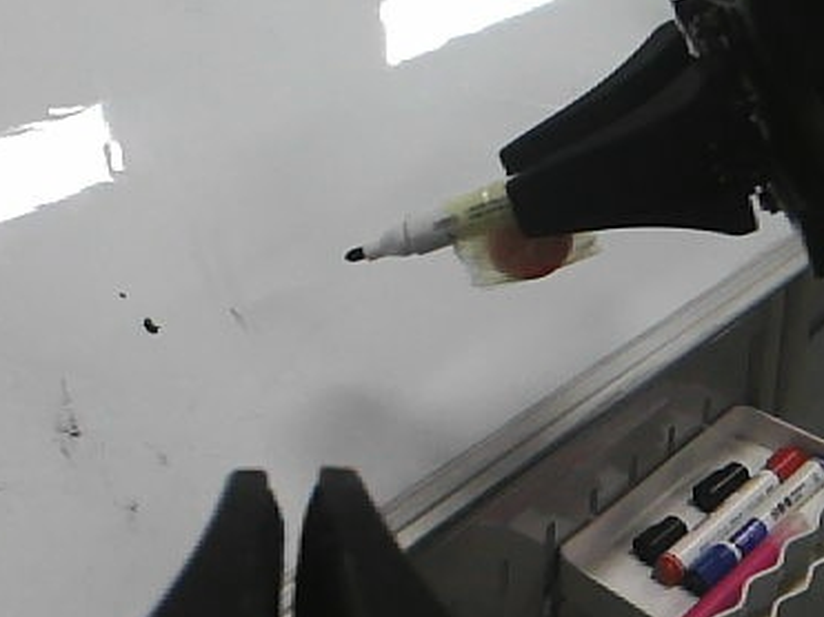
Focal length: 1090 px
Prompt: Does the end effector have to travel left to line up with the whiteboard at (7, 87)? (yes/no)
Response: yes

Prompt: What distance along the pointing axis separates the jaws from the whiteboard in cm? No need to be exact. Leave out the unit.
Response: 34

